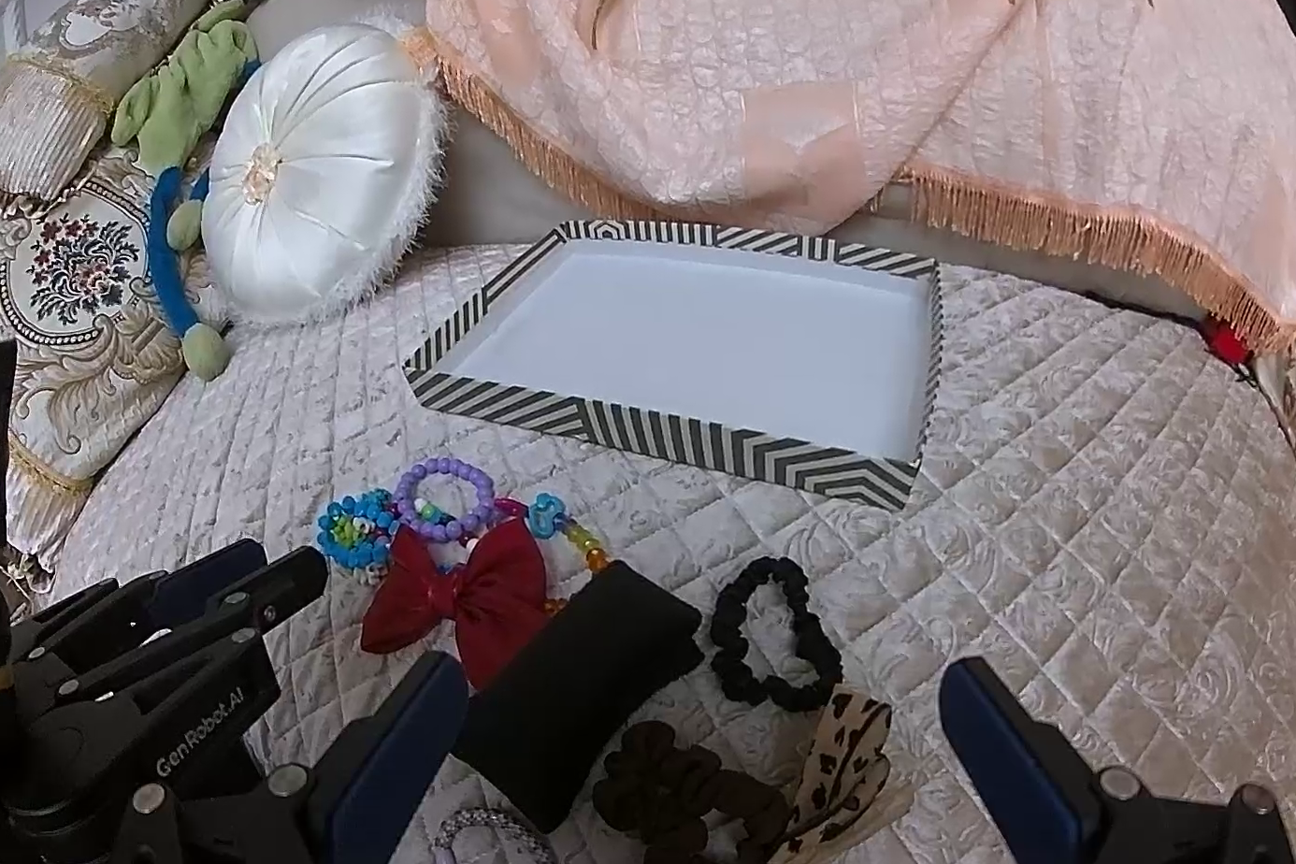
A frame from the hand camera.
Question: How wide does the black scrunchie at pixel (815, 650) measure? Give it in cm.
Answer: 4.9 cm.

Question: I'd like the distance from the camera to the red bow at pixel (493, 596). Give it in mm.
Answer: 245 mm.

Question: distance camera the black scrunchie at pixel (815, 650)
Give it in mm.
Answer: 226 mm.

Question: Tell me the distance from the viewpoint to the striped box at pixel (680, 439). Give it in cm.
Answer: 29.9 cm.

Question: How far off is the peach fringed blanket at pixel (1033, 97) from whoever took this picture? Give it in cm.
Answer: 31.8 cm.

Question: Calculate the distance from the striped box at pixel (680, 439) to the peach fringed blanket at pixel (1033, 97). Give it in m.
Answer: 0.402 m.

